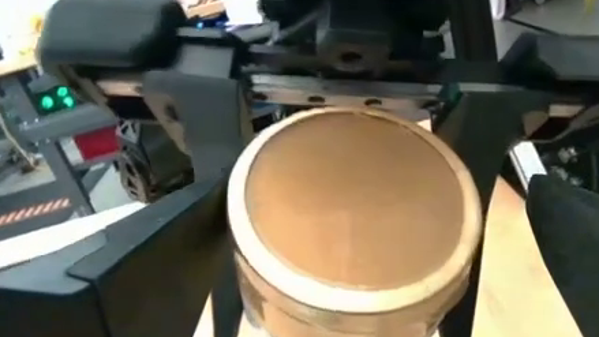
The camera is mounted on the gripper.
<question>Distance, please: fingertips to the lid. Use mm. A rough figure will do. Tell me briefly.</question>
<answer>The lid sits 8mm from the gripper's fingertips.</answer>
